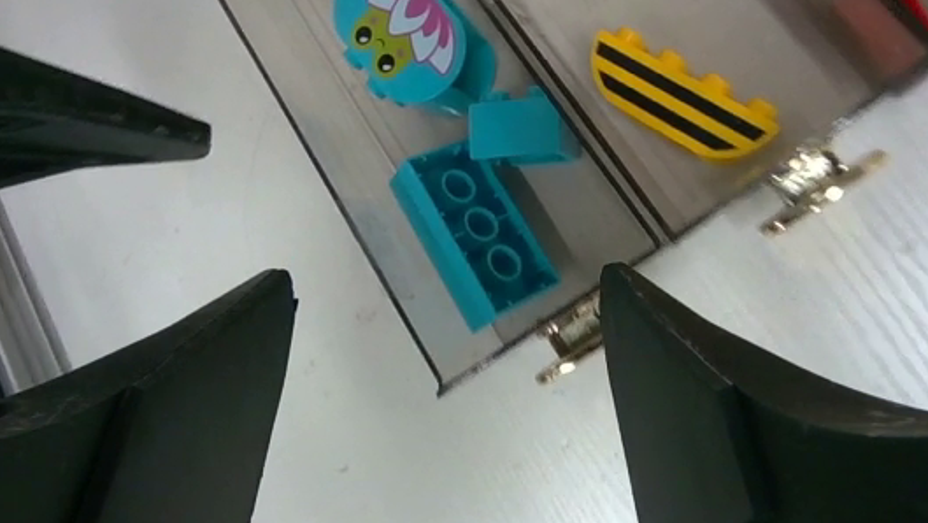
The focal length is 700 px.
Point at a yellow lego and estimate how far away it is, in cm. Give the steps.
Location: (695, 111)
Opposite edges: (593, 54), (763, 145)
Size in the image = √((763 − 593)² + (145 − 54)²) = 193 px
Actual size ≈ 5.9 cm
Depth = focal length × actual size ÷ size in the image = 700 × 5.9 ÷ 193 = 21.4 cm
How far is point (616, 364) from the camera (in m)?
0.133
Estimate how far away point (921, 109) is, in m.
0.217
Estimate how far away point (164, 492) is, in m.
0.087
